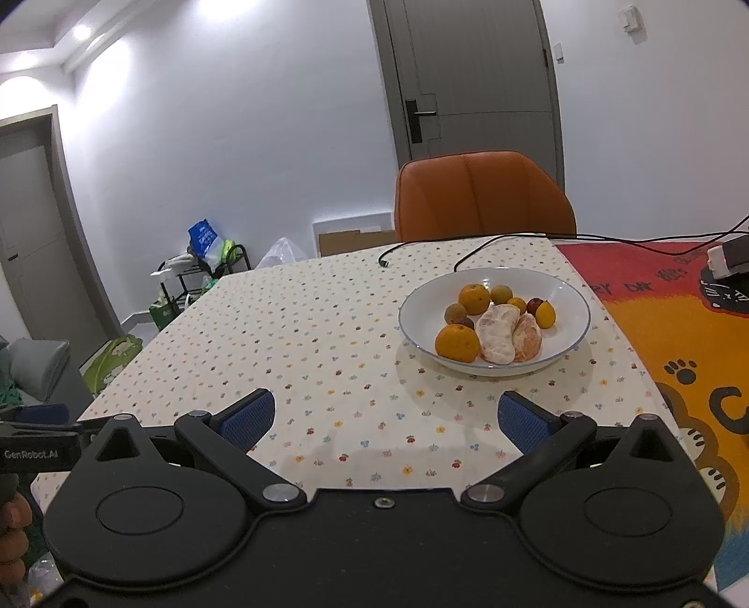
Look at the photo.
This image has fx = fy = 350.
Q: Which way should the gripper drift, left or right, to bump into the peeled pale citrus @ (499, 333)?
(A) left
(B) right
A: B
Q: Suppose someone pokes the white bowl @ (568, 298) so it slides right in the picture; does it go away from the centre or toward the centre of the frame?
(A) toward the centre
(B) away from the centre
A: B
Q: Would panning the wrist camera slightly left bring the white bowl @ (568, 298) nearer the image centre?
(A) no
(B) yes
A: A
